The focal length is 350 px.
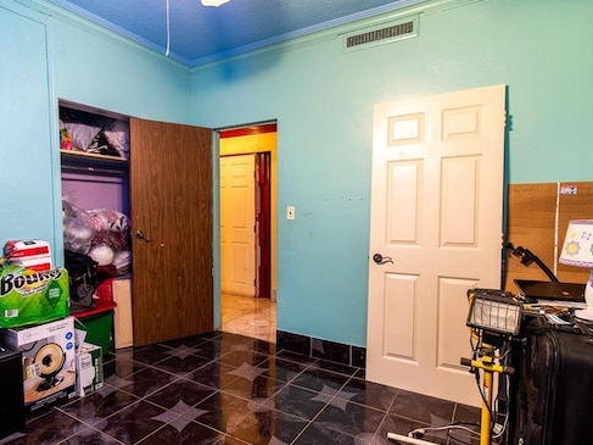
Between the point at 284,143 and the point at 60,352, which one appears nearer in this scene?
the point at 60,352

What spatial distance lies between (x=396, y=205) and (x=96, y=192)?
8.95 ft

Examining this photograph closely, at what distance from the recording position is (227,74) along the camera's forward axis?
3.43 metres

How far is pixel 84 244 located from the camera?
2958 mm

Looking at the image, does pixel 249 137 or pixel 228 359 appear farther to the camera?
pixel 249 137

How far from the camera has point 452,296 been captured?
240 cm

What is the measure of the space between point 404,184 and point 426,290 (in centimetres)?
76

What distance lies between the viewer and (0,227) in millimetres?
2181

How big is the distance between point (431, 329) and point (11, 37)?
348 cm

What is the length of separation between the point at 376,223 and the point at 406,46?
1.32 meters

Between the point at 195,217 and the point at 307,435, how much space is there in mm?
2270

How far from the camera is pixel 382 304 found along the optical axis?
2.60 m

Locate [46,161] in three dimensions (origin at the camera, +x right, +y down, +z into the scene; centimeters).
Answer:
(-183, -45, 244)

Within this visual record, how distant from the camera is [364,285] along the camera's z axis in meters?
2.83

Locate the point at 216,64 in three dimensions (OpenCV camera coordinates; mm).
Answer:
(-814, -1585, 3491)

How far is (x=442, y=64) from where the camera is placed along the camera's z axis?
2.56 metres

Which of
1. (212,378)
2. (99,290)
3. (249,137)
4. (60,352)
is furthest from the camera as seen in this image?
(249,137)

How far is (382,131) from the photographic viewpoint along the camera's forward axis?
2.61 metres

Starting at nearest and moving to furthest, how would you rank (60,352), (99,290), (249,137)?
(60,352), (99,290), (249,137)

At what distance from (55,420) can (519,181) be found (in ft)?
10.7

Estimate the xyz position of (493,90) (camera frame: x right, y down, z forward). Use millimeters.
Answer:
(1243, -830, 2321)

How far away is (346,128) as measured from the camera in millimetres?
2874
